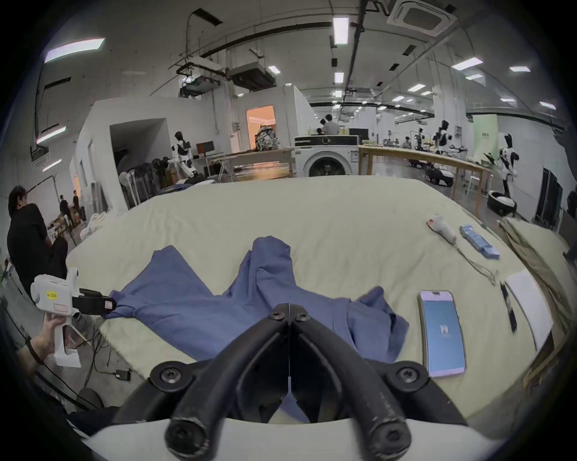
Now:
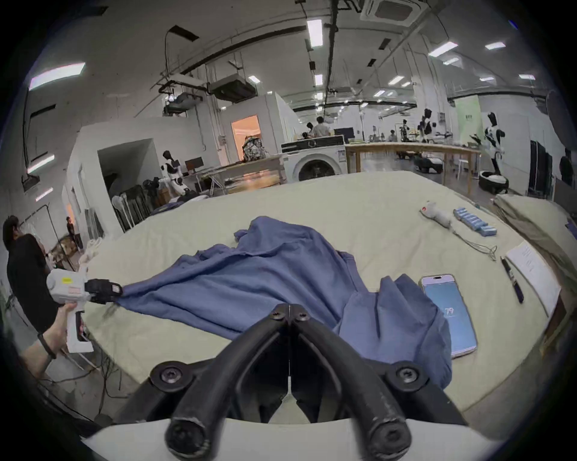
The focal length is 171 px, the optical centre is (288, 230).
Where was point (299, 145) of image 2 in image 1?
[313, 140]
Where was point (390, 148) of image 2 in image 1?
[403, 155]
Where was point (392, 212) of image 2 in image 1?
[399, 221]
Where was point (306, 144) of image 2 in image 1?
[319, 140]
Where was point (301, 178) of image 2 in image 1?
[311, 173]
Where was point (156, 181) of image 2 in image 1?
[166, 161]
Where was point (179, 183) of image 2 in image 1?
[189, 165]
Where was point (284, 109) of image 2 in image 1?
[301, 103]
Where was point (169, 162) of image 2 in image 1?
[180, 143]
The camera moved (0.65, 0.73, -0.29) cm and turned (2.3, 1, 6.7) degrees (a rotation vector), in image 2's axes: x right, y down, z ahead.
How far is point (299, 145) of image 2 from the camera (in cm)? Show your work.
Match in image 1: (313, 140)
Lens distortion: too large to triangulate
Estimated depth ~ 143.6 cm
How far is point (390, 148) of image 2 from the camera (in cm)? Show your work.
Match in image 1: (403, 155)
Lens distortion: too large to triangulate
Estimated depth ~ 129.5 cm
